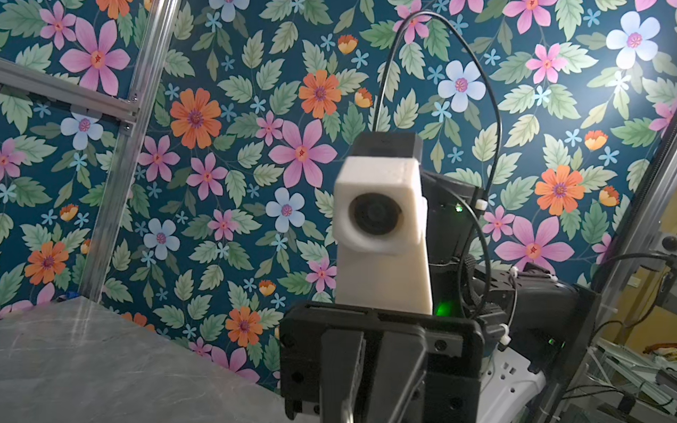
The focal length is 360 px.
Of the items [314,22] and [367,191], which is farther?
[314,22]

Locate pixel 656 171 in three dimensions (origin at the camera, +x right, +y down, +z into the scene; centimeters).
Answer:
(58.3, -6.7, 63.6)

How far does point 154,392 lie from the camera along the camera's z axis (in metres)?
0.61

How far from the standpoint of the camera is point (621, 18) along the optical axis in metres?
0.66

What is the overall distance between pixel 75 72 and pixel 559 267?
3.153ft

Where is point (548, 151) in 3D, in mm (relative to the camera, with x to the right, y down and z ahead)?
(405, -105, 680)

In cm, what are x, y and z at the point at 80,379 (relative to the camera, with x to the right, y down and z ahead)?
(-42.0, 25.9, 57.9)

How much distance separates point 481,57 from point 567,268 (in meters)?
0.42

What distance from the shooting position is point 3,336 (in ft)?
2.00

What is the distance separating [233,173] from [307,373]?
67.3cm

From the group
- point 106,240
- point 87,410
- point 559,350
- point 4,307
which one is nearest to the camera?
point 559,350

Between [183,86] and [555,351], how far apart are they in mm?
835

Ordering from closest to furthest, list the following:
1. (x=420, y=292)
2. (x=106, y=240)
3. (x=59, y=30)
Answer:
(x=420, y=292)
(x=59, y=30)
(x=106, y=240)

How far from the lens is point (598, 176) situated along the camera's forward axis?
2.182 feet

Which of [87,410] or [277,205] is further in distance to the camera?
[277,205]

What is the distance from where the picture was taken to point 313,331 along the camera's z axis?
17.4cm

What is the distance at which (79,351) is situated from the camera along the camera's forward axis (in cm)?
63.9

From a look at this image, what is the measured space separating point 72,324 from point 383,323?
0.77 meters

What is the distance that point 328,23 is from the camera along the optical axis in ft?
2.48

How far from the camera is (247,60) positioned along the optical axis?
790 mm

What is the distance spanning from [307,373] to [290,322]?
2.8cm

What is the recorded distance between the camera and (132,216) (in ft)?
2.79

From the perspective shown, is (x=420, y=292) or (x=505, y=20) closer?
(x=420, y=292)
